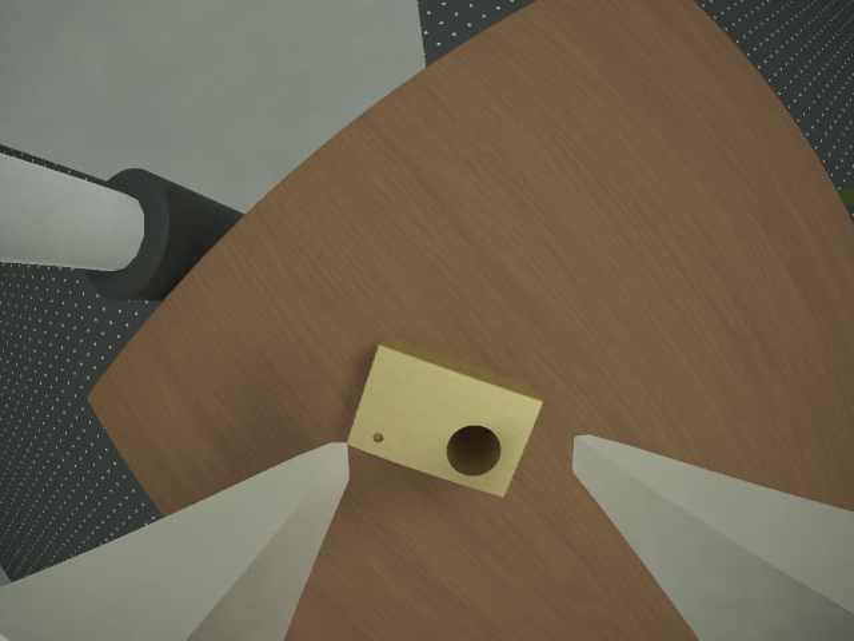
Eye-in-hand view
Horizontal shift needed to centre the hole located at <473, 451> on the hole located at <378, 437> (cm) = 4.4
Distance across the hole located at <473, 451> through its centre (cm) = 2.5
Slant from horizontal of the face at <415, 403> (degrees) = 0
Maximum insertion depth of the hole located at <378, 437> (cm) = 0.6
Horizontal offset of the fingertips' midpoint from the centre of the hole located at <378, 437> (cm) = 3.8
